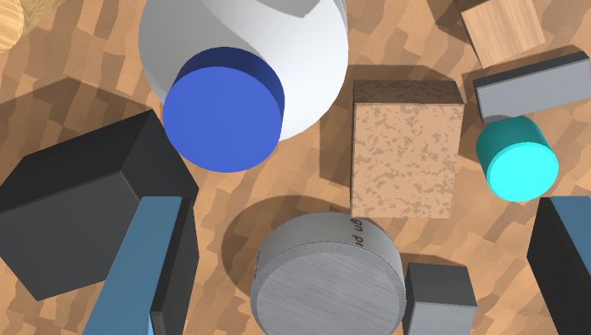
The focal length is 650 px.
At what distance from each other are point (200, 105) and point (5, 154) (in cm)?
23.0

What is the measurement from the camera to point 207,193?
14.04 inches

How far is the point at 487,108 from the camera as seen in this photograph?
31.0 cm

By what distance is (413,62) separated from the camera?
31.0 cm

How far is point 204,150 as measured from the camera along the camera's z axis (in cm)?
16.8

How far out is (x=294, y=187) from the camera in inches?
13.85

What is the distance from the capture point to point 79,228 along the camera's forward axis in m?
0.30

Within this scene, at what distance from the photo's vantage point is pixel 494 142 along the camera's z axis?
1.016 ft

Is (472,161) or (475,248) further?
(475,248)

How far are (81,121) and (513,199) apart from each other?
0.22m

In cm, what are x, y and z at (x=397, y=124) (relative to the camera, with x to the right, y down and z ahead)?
(4.7, -2.0, 29.8)

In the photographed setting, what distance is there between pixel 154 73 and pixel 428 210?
174 mm

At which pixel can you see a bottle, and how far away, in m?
(244,53), 0.165 m

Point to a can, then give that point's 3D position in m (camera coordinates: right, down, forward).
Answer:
(328, 285), at (0.017, 0.062, 0.341)

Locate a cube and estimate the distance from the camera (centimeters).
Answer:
(498,16), 26.8 centimeters

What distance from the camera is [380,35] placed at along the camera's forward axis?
304mm

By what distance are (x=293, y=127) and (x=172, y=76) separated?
4.1cm

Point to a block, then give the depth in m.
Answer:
[534,88], 0.303 m

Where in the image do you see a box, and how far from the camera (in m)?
(404, 148), 0.304 m

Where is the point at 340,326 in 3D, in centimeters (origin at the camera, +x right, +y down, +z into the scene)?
(2.5, 8.7, 35.6)
